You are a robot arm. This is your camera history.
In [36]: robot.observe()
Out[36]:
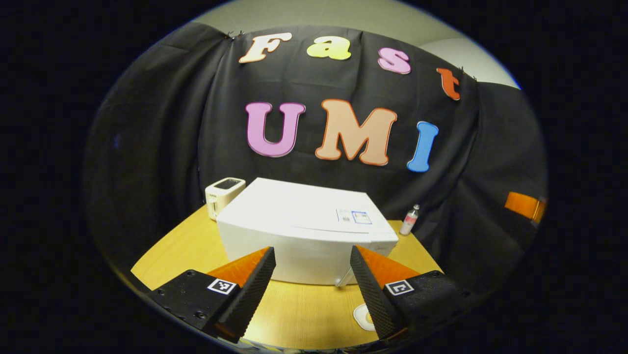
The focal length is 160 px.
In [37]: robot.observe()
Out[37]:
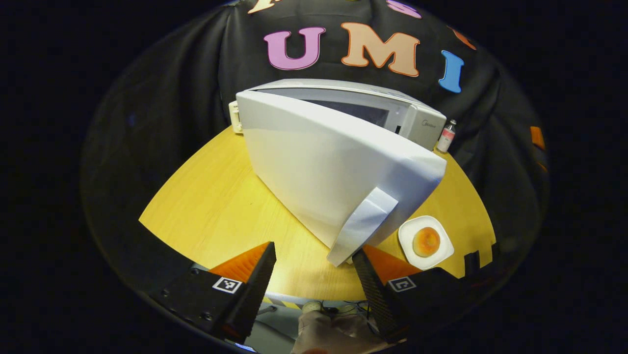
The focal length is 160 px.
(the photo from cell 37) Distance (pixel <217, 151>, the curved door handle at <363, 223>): 0.577 m.
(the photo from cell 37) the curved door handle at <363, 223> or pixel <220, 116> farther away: Pixel <220, 116>.
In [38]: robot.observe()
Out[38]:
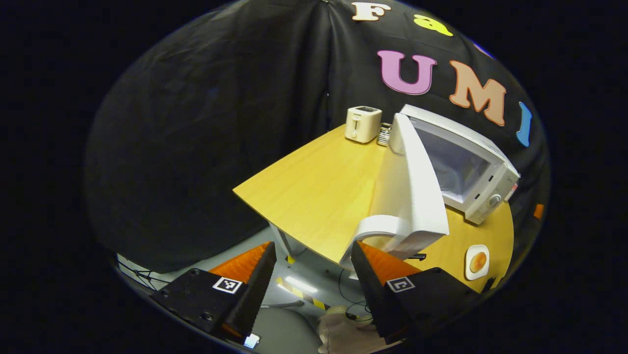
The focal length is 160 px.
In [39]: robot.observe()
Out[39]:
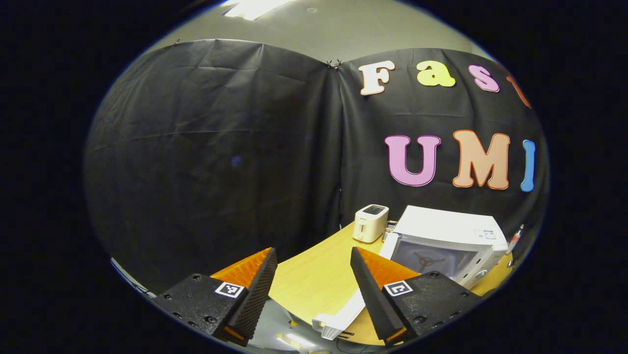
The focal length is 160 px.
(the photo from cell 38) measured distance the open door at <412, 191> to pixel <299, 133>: 0.856 m.
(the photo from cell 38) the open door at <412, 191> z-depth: 0.112 m.
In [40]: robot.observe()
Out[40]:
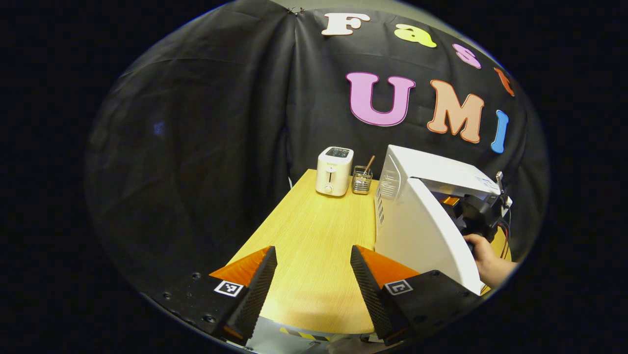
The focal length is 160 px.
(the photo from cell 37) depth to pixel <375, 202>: 0.096 m.
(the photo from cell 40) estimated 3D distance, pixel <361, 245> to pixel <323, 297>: 0.192 m.
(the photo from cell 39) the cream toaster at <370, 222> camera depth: 0.639 m.
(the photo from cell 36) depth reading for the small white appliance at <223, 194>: 0.541 m.
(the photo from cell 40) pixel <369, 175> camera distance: 0.609 m.
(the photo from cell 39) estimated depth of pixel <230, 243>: 0.588 m.
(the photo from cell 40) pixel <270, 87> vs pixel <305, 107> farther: Pixel <305, 107>.
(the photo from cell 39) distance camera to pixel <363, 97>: 0.848 m.
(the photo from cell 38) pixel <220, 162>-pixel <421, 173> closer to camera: Pixel <421, 173>.
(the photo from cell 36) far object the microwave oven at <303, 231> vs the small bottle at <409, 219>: The small bottle.
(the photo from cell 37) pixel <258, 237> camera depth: 0.270 m.
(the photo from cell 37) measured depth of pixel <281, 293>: 0.188 m.
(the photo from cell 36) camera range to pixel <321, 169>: 0.715 m.
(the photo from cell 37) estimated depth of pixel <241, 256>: 0.104 m.
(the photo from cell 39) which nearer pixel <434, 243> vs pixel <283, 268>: Pixel <434, 243>.
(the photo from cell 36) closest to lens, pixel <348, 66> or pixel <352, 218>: Pixel <352, 218>.
